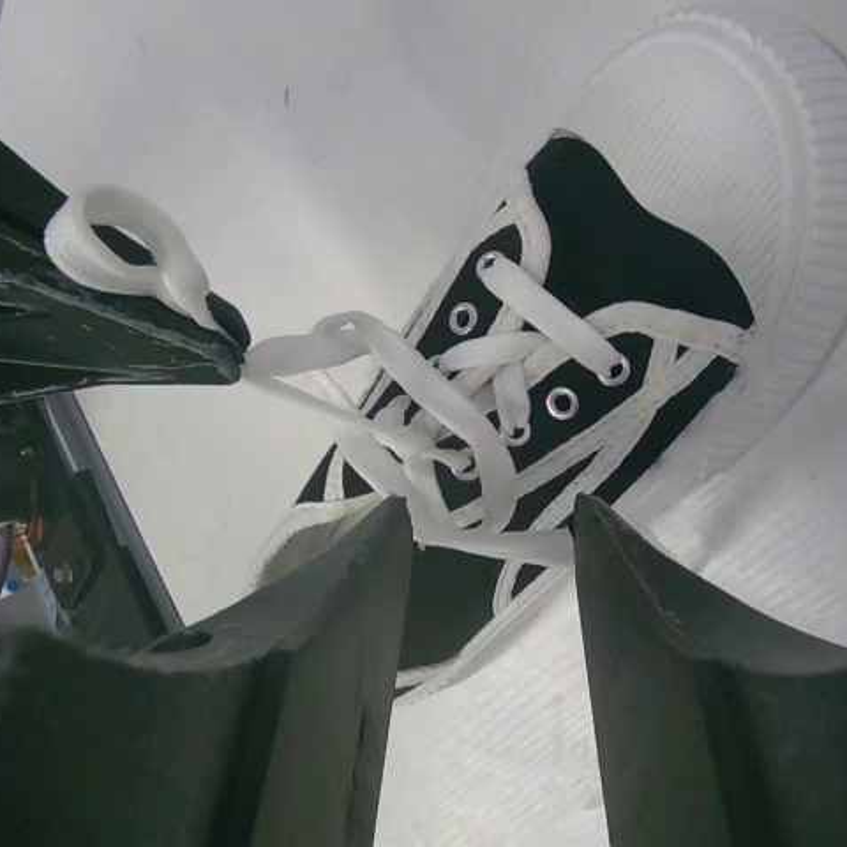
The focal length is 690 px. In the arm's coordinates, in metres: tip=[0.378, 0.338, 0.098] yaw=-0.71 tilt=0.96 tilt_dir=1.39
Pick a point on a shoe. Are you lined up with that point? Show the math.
Shoe: at (650, 292)
Going straight down, the gripper lands at: (575, 489)
Error right in the image ≈ 0.019 m
Error up in the image ≈ 0.049 m
Image right, in the arm's axes = (cos(yaw), sin(yaw)) = (cos(-0.71), sin(-0.71)) = (0.758, -0.652)
Image up, in the arm's axes = (-sin(yaw), cos(yaw)) = (0.652, 0.758)
Move = error right · image right + error up · image up = 0.019 · (0.758, -0.652) + 0.049 · (0.652, 0.758) = (0.046, 0.025) m
Goal = tip + move = (0.378, 0.338) + (0.046, 0.025) = (0.424, 0.363) m
Length of the move = √(0.046² + 0.025²) = 0.052 m
Lined up (within 0.02 m)? 0.052 ≥ 0.02, so no
